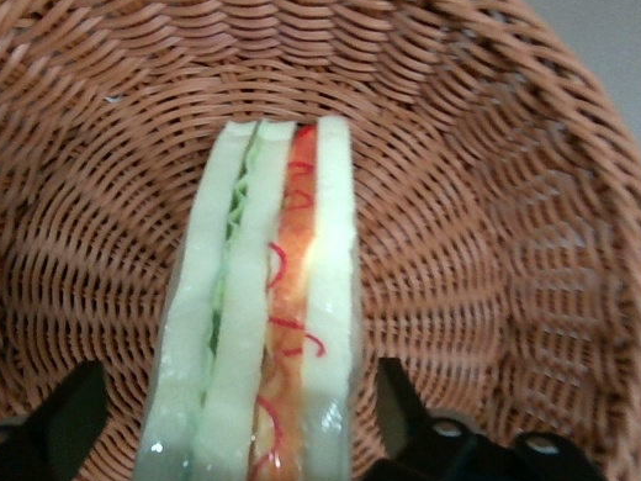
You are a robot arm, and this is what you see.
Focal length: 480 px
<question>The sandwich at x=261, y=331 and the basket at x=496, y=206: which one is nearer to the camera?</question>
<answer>I'd say the sandwich.</answer>
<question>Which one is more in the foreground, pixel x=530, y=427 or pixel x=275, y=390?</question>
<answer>Pixel x=275, y=390, by the look of it.</answer>
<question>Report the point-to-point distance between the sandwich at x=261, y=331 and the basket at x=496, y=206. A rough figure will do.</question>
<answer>Straight line: 12cm.</answer>
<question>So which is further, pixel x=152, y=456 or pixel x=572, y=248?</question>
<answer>Pixel x=572, y=248 is farther.</answer>
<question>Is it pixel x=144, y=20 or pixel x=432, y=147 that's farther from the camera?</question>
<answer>Pixel x=432, y=147, I'd say.</answer>
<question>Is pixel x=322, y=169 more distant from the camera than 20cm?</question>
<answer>No</answer>
